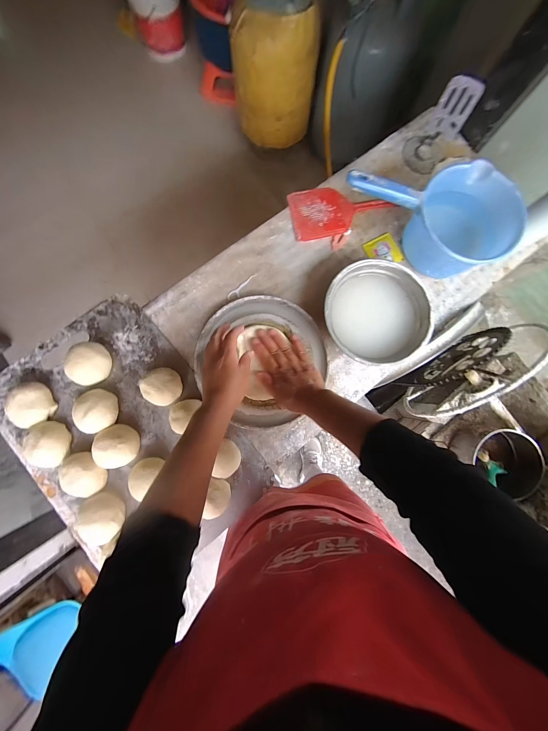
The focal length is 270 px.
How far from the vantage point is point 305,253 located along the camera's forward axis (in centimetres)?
54.6

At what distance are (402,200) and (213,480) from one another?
56.8cm

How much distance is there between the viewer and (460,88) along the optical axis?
478 mm

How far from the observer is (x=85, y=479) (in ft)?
1.46

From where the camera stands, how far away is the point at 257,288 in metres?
0.53

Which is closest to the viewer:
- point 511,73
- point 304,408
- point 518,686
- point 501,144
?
point 518,686

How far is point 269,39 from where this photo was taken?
904 mm

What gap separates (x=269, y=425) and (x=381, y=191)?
1.448 ft

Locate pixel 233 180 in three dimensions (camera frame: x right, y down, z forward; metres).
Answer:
(-0.210, -0.955, 1.410)

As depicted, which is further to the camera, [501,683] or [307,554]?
[307,554]

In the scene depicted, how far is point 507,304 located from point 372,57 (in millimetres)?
956

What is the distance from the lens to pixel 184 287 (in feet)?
1.71

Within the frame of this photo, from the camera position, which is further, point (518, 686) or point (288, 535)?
point (288, 535)

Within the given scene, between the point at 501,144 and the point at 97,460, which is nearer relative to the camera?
the point at 97,460

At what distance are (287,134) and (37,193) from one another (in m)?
1.37

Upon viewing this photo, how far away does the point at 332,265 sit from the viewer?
54.4cm

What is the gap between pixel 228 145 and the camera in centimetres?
150.6

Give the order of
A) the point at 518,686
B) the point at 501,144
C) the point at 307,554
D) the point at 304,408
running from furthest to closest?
the point at 501,144 → the point at 304,408 → the point at 307,554 → the point at 518,686

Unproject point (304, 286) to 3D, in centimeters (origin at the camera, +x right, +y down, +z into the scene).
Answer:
(6.1, -15.7, 54.7)

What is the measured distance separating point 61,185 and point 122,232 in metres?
0.66

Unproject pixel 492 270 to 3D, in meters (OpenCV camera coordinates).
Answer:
(0.456, -0.199, 0.568)

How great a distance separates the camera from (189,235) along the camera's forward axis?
1.35m

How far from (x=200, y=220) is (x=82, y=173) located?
0.88 metres
